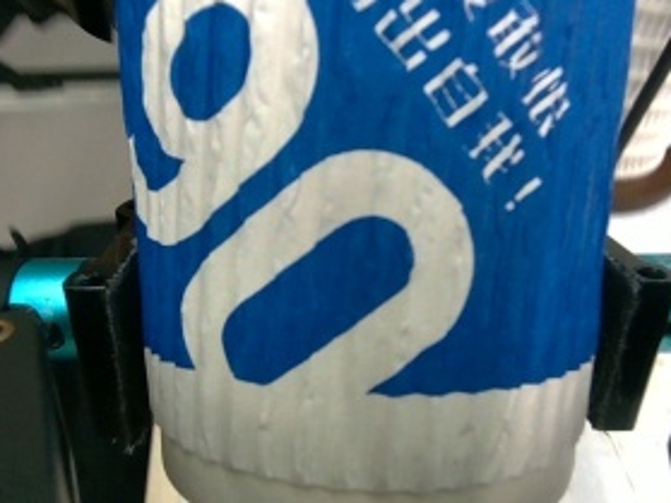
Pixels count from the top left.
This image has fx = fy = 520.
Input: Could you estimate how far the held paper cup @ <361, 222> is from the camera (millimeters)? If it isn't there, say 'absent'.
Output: 63 mm.
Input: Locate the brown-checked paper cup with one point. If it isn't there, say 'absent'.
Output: absent
